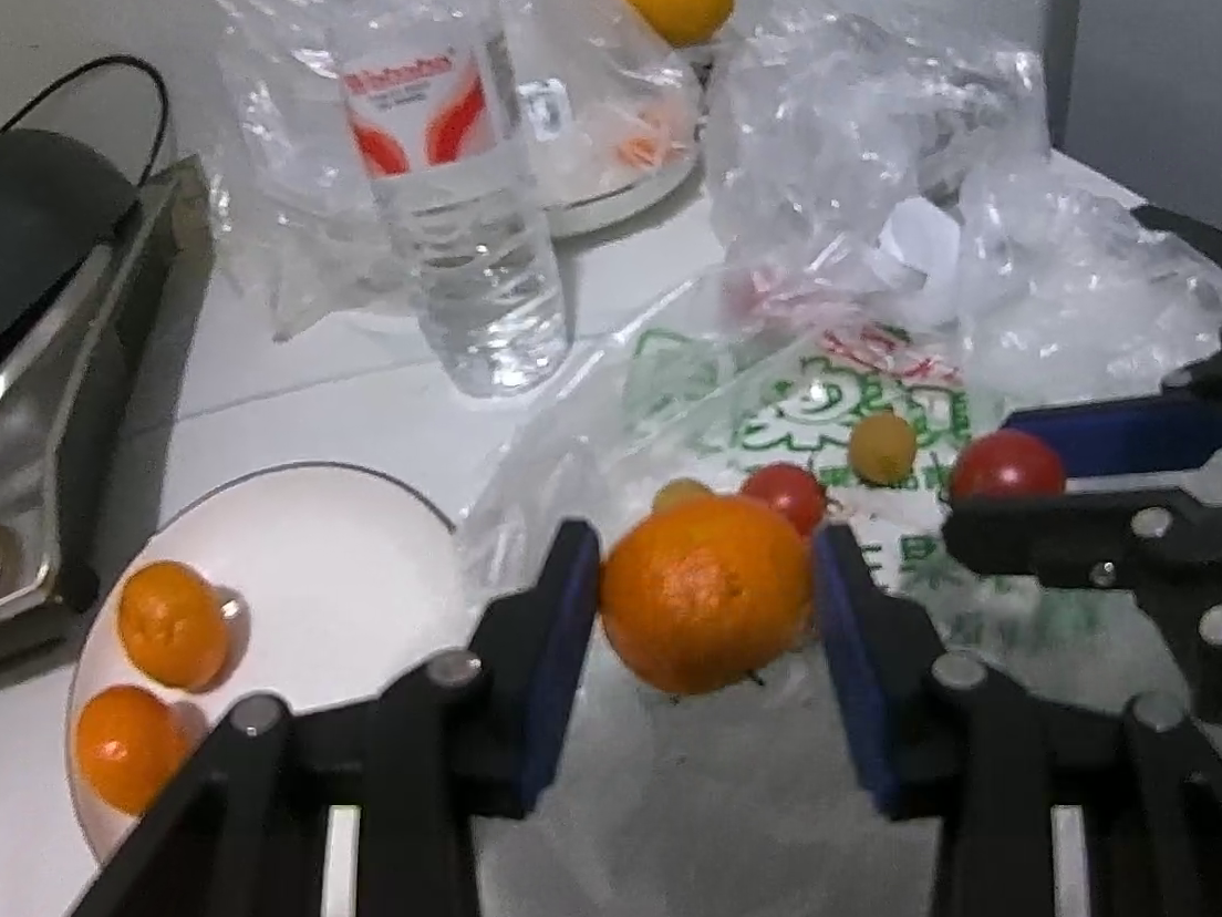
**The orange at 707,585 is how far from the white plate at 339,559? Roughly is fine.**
roughly 0.17 meters

